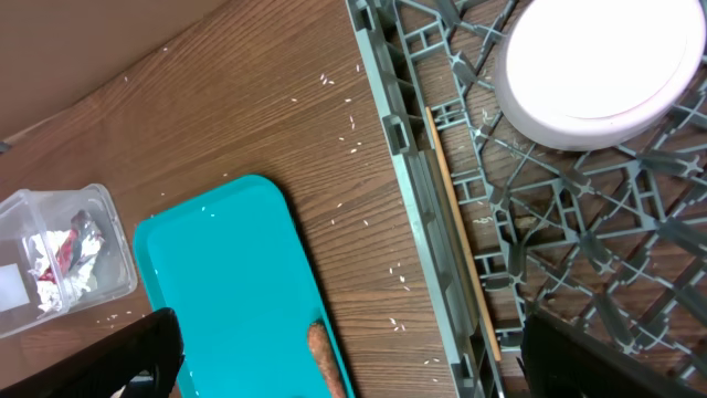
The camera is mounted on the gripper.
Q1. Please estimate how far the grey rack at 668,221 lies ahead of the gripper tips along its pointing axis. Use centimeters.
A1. 16.6

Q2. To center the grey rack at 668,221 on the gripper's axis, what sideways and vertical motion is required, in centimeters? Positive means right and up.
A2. (23.9, -5.7)

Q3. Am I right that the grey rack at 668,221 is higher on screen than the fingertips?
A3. yes

